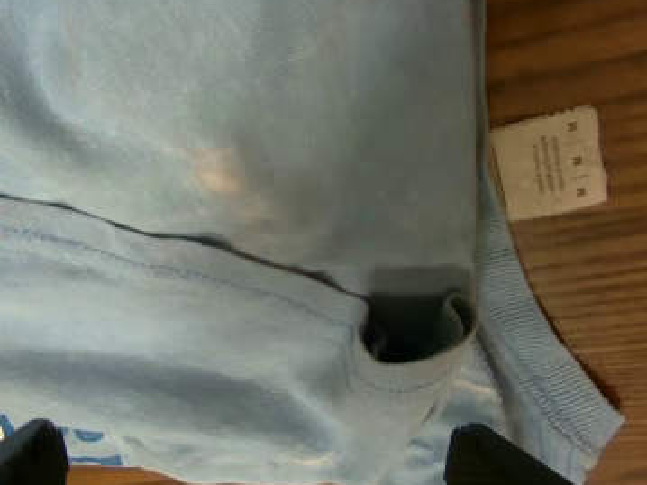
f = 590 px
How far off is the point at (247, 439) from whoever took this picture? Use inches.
The depth is 7.4 inches.

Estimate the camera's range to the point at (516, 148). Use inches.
Estimated at 5.8 inches.

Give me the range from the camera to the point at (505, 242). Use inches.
6.2 inches from the camera.

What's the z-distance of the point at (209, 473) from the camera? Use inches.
8.4 inches, roughly.

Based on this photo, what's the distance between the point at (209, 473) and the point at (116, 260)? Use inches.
Around 3.8 inches, point to point.

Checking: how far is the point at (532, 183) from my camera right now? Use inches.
It's 6.0 inches away.

